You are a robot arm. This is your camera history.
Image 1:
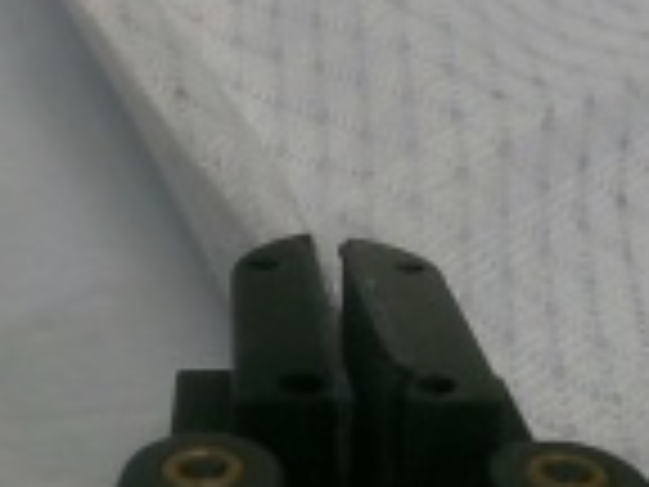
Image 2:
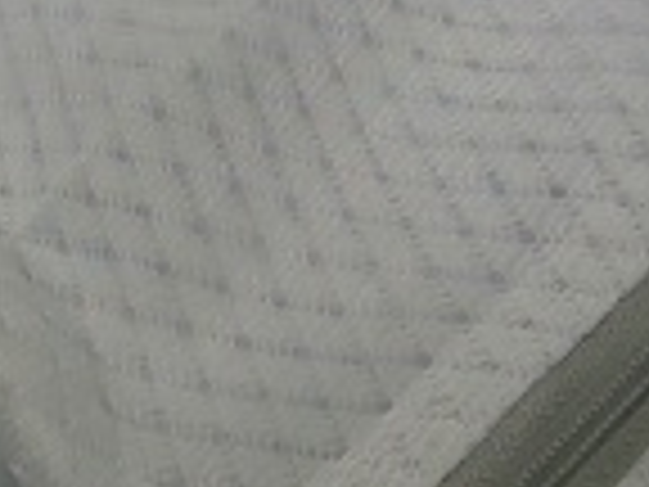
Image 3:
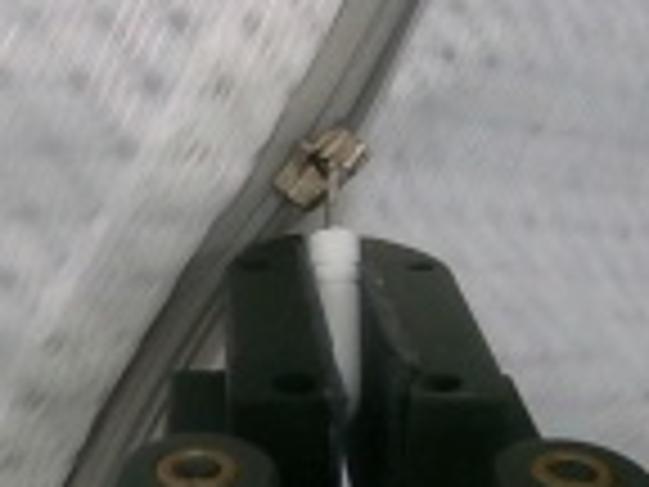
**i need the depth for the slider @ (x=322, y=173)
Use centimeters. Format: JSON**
{"answer_cm": 14.4}

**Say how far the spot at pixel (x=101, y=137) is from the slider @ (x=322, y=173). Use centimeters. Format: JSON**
{"answer_cm": 3.4}

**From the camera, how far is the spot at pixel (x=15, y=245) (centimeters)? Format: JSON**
{"answer_cm": 14.0}

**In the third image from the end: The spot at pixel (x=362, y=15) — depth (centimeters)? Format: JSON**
{"answer_cm": 15.8}

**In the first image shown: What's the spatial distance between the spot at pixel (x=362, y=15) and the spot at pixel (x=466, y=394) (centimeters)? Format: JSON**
{"answer_cm": 9.2}

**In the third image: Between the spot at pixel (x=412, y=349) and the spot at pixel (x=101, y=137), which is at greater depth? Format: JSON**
{"answer": "spot at pixel (x=101, y=137)"}

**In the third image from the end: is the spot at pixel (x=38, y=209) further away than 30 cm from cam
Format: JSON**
{"answer": false}

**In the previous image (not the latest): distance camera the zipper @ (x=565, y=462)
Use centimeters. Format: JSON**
{"answer_cm": 12.1}

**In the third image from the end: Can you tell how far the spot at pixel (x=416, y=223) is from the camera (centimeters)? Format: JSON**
{"answer_cm": 13.7}

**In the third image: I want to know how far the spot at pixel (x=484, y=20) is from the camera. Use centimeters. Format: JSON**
{"answer_cm": 17.1}

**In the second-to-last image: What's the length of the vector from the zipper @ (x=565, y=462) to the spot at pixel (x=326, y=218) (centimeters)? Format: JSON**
{"answer_cm": 4.5}

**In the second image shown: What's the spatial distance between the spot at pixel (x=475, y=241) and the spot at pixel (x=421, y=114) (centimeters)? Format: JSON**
{"answer_cm": 2.2}

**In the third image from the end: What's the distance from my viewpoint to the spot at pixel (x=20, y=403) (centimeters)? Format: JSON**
{"answer_cm": 11.3}

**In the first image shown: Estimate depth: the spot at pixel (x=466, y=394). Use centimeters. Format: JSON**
{"answer_cm": 8.0}

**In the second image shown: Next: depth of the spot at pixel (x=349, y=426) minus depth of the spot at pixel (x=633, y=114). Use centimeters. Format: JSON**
{"answer_cm": -2.0}

